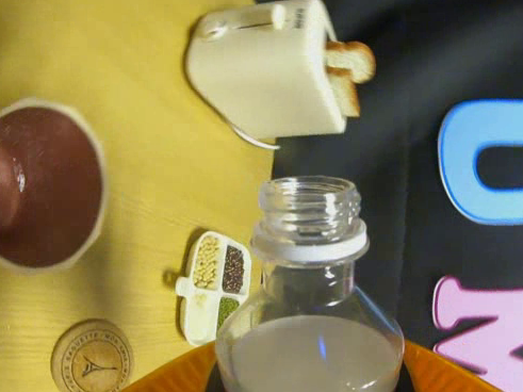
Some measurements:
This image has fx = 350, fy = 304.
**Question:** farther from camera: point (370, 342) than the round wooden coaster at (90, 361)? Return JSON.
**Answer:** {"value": false}

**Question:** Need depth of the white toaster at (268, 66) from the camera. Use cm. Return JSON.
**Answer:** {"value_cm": 34.4}

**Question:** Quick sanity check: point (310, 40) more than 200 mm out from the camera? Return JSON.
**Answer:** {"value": true}

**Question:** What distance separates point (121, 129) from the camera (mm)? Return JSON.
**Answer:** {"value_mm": 319}

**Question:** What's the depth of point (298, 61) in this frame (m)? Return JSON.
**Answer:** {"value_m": 0.333}

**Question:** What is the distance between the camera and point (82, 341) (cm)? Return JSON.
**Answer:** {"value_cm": 23.1}

